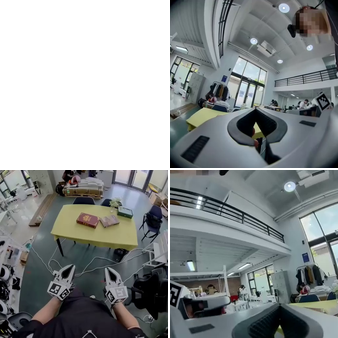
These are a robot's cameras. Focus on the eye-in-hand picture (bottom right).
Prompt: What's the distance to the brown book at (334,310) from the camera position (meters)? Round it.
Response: Approx. 0.29 meters.

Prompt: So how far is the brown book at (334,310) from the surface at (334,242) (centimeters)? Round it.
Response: Approx. 369 centimeters.

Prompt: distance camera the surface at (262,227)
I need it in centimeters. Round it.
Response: Approx. 346 centimeters.

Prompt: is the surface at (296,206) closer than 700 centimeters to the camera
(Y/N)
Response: Y.

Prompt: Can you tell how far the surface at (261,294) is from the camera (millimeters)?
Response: Approx. 4681 millimeters.

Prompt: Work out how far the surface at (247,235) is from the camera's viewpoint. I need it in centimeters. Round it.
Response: Approx. 227 centimeters.

